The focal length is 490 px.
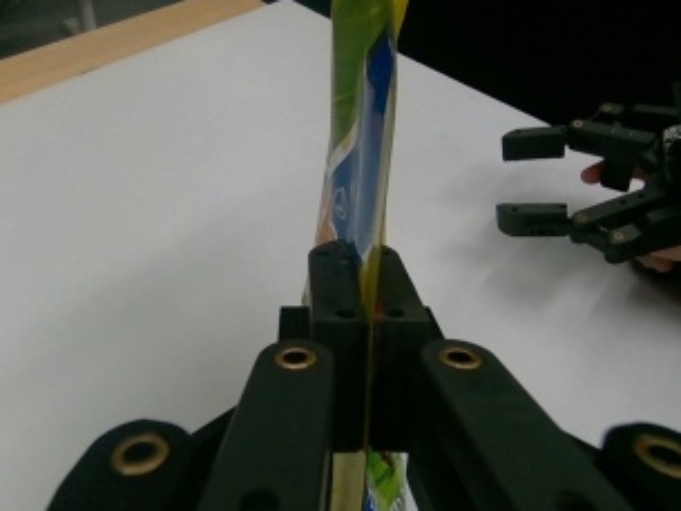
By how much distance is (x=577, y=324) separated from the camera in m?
0.316

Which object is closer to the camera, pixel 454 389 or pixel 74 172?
pixel 454 389

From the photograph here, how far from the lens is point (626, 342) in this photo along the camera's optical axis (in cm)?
31.5

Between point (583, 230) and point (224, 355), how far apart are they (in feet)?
0.700

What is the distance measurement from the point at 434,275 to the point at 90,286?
0.211 metres

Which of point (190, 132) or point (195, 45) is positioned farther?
point (195, 45)

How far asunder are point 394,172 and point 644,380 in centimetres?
21.0

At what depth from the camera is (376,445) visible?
8.5 cm

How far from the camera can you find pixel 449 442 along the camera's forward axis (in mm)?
64

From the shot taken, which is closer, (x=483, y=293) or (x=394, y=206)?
(x=483, y=293)

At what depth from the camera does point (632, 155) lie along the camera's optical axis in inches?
11.95

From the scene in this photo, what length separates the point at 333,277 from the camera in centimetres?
9.5

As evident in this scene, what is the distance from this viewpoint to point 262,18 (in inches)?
19.85

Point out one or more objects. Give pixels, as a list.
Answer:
- pouch (362,119)

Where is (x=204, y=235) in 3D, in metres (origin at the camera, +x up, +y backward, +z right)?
(0.013, -0.305, -0.088)

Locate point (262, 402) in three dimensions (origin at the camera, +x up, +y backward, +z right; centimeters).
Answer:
(-1.9, -6.2, -1.0)

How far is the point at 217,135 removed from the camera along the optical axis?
1.216 feet

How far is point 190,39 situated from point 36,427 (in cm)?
38.1
